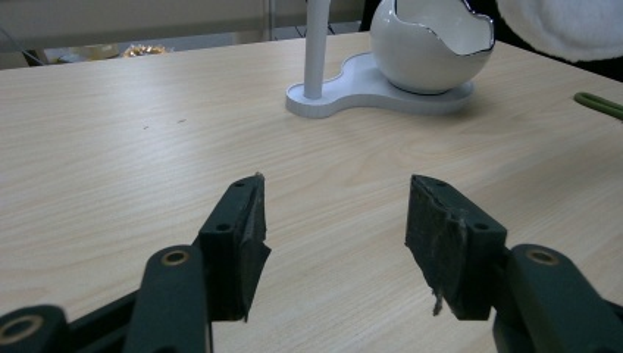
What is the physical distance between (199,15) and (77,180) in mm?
1438

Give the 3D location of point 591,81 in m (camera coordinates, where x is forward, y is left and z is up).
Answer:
(0.478, -0.423, 0.144)

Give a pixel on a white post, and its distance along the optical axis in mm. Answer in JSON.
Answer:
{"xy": [316, 44], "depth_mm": 304}

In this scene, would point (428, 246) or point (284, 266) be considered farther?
point (284, 266)

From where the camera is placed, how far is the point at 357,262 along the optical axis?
0.198m

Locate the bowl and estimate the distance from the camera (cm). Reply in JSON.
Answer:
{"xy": [429, 44], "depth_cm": 30.6}

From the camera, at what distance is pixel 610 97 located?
434 millimetres

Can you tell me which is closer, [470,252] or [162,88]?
[470,252]

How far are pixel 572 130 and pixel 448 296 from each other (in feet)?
1.269

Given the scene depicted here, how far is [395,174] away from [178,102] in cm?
23.8

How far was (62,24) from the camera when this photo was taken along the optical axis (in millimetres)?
1198

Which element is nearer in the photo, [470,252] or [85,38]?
[470,252]

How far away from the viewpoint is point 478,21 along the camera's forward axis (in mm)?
338

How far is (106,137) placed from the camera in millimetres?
281

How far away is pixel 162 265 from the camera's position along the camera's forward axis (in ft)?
0.214

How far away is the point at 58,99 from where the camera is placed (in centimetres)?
32.8

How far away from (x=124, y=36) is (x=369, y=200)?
1.485m

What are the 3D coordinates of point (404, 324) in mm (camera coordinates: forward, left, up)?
(169, -50, -78)

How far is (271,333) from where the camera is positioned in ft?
0.527
